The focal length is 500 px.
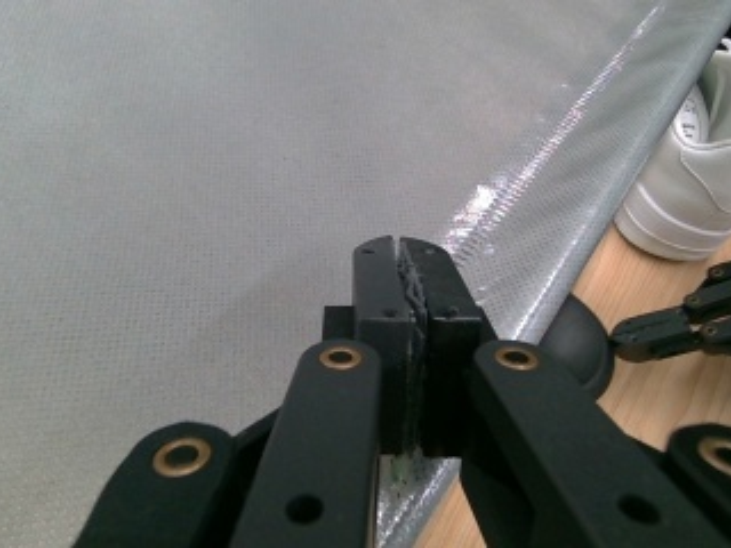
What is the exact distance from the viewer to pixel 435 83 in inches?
6.58

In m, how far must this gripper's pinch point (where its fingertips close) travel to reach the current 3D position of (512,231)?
0.041

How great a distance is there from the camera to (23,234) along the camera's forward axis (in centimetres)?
12.7

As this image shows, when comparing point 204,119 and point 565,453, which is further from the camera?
point 204,119

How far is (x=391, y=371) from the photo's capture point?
81 mm

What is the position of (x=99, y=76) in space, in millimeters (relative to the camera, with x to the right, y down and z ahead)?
(-82, -61, 149)

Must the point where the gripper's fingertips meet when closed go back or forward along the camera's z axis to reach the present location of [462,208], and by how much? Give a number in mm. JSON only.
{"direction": "forward", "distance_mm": 34}

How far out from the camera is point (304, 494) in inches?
2.02

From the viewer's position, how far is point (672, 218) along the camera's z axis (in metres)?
0.356

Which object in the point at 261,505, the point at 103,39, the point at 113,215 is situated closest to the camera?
the point at 261,505

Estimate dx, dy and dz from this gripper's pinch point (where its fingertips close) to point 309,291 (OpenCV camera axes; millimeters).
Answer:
(-20, 2, 16)

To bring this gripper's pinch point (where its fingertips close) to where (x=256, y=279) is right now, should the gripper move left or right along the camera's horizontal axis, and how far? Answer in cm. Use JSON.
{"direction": "left", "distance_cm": 3.5}

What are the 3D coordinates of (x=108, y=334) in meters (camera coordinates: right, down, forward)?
(-0.064, 0.015, 0.121)

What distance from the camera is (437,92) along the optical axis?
166mm

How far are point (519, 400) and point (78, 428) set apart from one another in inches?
3.33

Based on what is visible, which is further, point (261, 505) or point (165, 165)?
point (165, 165)

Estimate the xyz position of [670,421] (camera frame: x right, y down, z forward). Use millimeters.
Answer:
(195, 94, 322)

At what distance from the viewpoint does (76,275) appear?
0.409 ft

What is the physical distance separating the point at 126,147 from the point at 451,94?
10.4cm

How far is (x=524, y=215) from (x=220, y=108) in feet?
0.318

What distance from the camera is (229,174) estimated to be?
14.5cm

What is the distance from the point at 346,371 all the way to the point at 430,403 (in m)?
0.020

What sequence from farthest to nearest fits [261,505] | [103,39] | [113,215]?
[103,39], [113,215], [261,505]

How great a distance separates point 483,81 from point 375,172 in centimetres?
5.2

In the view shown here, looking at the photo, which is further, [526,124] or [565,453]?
[526,124]

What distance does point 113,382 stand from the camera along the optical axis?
0.113 meters

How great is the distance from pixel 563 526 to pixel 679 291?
39.1 cm
